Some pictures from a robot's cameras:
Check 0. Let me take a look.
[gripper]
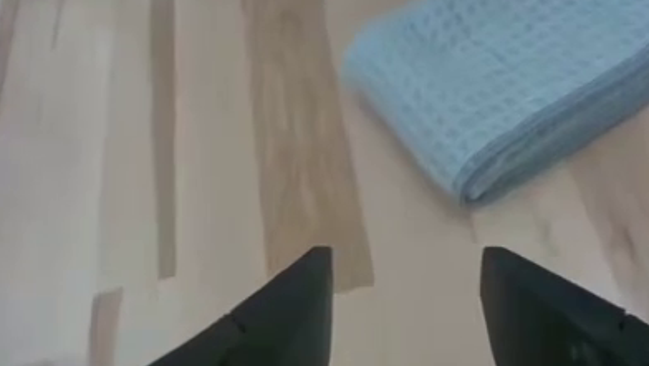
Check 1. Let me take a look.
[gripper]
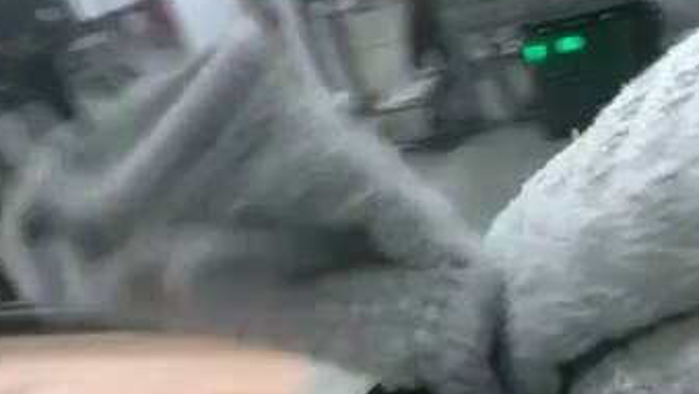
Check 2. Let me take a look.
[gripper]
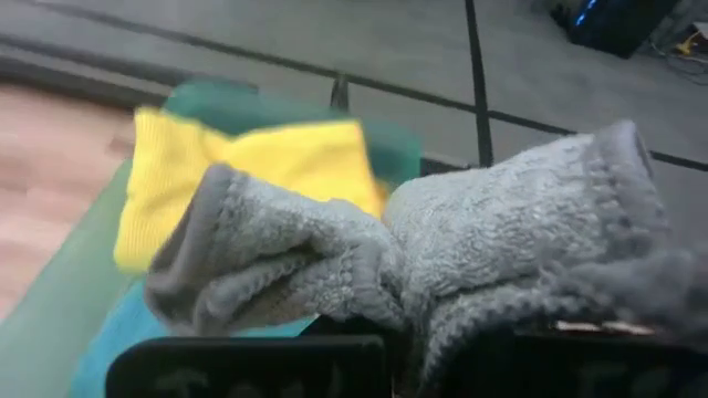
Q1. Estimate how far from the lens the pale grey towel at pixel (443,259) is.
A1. 81 mm

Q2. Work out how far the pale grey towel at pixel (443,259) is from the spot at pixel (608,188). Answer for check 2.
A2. 38 mm

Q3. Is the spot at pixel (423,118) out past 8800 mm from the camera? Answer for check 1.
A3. No

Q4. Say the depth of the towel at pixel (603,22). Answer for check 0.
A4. 228 mm

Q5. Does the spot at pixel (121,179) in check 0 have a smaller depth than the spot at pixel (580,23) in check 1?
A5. Yes

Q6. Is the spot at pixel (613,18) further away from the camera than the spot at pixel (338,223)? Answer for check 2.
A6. Yes

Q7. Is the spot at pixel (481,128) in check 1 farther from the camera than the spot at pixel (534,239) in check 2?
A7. Yes

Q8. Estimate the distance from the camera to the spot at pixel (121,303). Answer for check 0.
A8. 253 mm

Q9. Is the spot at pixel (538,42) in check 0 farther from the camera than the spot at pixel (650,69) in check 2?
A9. No

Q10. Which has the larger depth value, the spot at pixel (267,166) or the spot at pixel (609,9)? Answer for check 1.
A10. The spot at pixel (609,9)

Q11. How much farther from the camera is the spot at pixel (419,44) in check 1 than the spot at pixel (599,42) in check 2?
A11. 865 mm

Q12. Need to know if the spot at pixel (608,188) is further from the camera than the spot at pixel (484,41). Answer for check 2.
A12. No

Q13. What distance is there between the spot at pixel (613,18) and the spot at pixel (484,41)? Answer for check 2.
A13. 916 mm

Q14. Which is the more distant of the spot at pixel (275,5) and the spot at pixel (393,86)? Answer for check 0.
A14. The spot at pixel (275,5)

